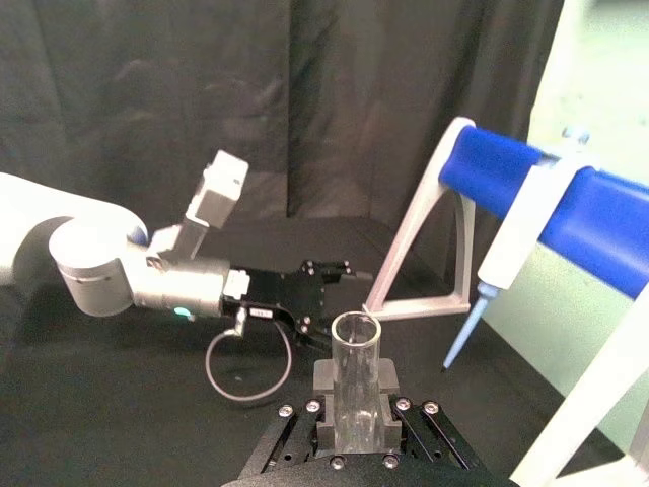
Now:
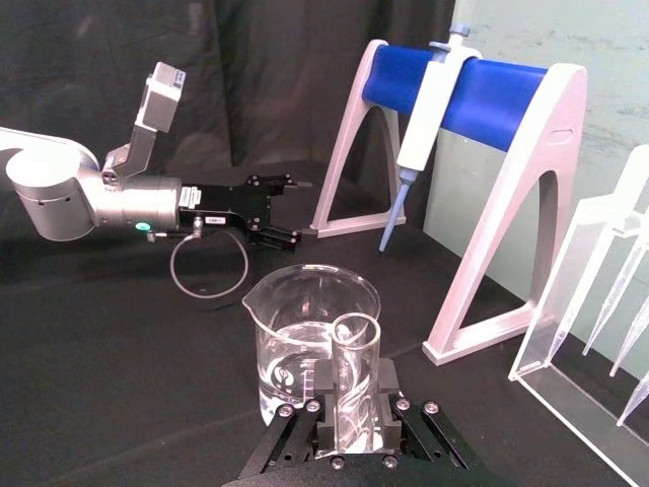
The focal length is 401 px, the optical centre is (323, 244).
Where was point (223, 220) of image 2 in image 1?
[270, 314]
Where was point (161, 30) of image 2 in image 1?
[232, 81]
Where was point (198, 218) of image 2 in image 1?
[242, 310]
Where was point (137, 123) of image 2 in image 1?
[188, 216]
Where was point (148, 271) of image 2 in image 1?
[183, 346]
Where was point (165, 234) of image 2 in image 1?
[205, 317]
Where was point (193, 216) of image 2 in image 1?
[237, 306]
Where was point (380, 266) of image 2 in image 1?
[439, 368]
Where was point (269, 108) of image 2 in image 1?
[331, 162]
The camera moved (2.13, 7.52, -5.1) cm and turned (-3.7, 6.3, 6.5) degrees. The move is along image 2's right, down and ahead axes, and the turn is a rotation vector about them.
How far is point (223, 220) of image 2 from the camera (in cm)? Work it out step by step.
In image 1: (270, 314)
Lens distortion: small
Without the rotation = (270, 314) rotated by (3.7, -6.3, -6.5) degrees = (232, 297)
Disparity in y = 297 - 220 = 77 px
Pixels from centre = 297 - 244 = 53 px
Depth = (focal length * move down - pixels from centre * move ahead) / disparity = (401 * 7.52 - 53 * (-5.1)) / 77 = (3015.52 - (-270.3)) / 77 = 3285.82 / 77 = 42.7 cm
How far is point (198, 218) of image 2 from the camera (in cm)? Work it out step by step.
In image 1: (242, 310)
Lens distortion: small
Without the rotation = (242, 310) rotated by (3.7, -6.3, -6.5) degrees = (203, 297)
Disparity in y = 297 - 218 = 79 px
Pixels from centre = 297 - 244 = 53 px
Depth = (focal length * move down - pixels from centre * move ahead) / disparity = (401 * 7.52 - 53 * (-5.1)) / 79 = (3015.52 - (-270.3)) / 79 = 3285.82 / 79 = 41.6 cm
